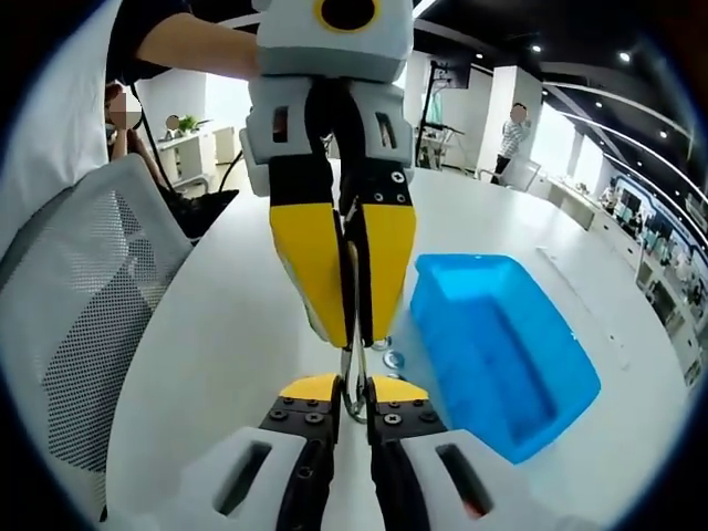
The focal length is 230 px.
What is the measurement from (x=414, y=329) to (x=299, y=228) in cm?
15.3

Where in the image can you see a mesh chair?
(89, 287)

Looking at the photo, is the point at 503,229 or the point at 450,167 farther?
the point at 450,167

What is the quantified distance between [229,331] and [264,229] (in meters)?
0.166

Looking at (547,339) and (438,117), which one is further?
(438,117)

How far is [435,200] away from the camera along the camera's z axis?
449 millimetres

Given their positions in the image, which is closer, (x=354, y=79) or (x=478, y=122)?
(x=354, y=79)

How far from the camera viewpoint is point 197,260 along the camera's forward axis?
23.1 centimetres

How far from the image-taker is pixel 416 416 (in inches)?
2.73

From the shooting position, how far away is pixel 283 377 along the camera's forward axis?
0.145m

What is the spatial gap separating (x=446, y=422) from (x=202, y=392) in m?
0.170

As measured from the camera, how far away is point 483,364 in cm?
16.1

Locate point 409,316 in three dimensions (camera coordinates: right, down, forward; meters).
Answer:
(0.049, 0.041, 0.202)

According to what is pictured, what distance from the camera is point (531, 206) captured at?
1.971ft

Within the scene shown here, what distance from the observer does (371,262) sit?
0.244 ft

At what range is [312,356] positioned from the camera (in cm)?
16.2

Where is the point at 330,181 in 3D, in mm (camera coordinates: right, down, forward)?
(-9, -30, 76)
